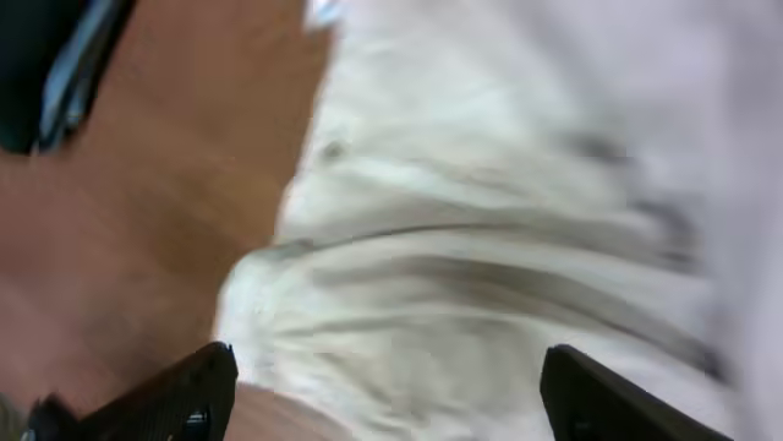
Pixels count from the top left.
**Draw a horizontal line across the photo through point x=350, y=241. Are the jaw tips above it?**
No.

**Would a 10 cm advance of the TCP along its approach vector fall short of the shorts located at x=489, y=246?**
Yes.

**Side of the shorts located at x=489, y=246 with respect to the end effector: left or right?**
Right.

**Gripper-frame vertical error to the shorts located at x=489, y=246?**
Down: 6.7 cm.

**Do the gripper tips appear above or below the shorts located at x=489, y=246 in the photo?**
Below.

